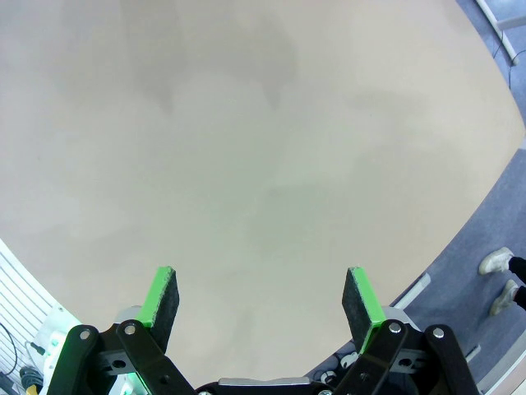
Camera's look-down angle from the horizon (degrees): 77
